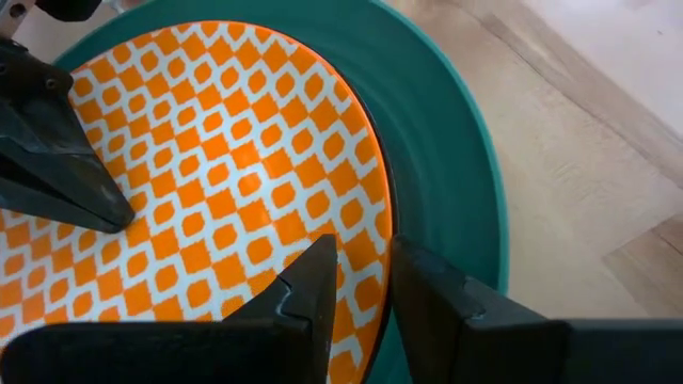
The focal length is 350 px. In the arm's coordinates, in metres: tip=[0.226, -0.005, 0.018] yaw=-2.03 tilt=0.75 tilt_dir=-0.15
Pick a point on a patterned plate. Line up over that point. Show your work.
Patterned plate: pixel (226, 123)
Going straight down, the gripper lands at: (373, 247)
Offset right in the picture ~ -0.065 m
Offset up in the picture ~ 0.058 m
Picture right, in the arm's axes = (cos(yaw), sin(yaw)) = (cos(-2.03), sin(-2.03)) = (-0.443, -0.896)
Picture up, in the arm's axes = (-sin(yaw), cos(yaw)) = (0.896, -0.443)
Move = offset right * picture right + offset up * picture up = -0.065 * (-0.443, -0.896) + 0.058 * (0.896, -0.443) = (0.081, 0.033) m
New position = tip + move = (0.226, -0.005) + (0.081, 0.033) = (0.307, 0.028) m
Length of the move = sqrt(0.081**2 + 0.033**2) = 0.087 m
Lined up before moving (within 0.02 m)? 0.087 >= 0.02, so no
